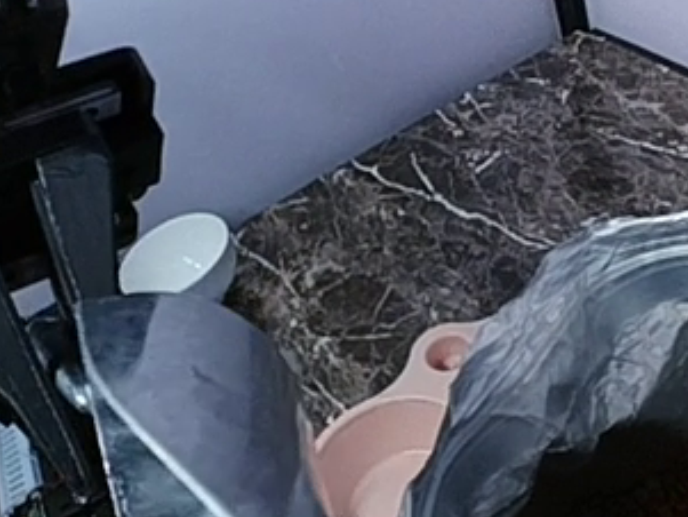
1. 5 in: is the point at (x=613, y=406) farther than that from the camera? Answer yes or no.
Yes.
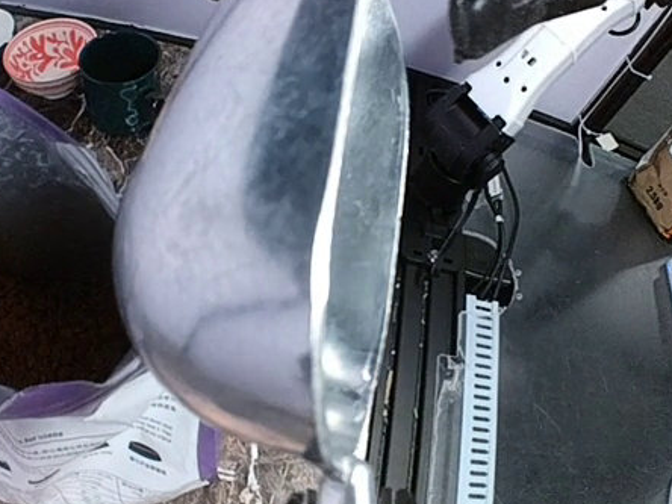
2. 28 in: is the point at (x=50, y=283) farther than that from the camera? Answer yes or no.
No.
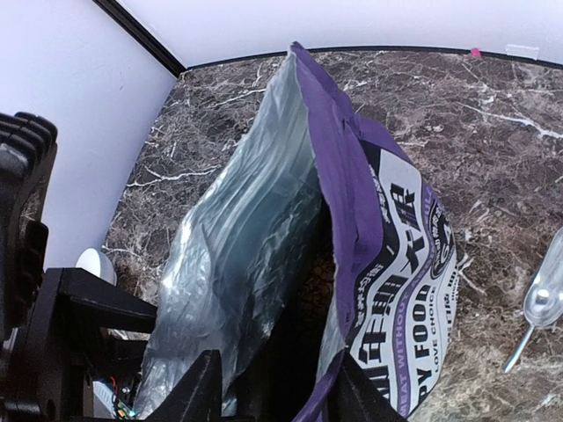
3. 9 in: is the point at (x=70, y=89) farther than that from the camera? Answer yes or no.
Yes.
